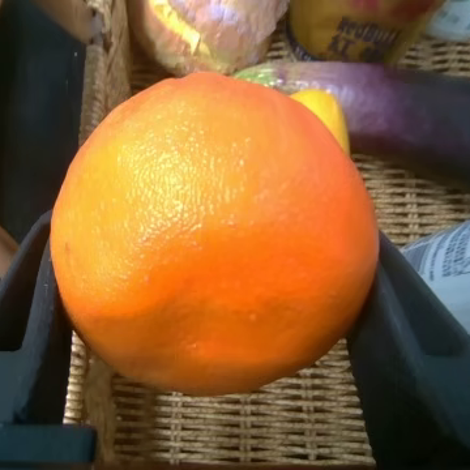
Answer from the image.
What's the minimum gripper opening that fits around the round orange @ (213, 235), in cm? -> 6.7 centimetres
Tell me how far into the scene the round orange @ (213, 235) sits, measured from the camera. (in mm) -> 75 millimetres
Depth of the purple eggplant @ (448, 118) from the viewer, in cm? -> 18.6 centimetres
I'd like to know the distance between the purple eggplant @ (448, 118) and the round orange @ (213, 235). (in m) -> 0.168 metres
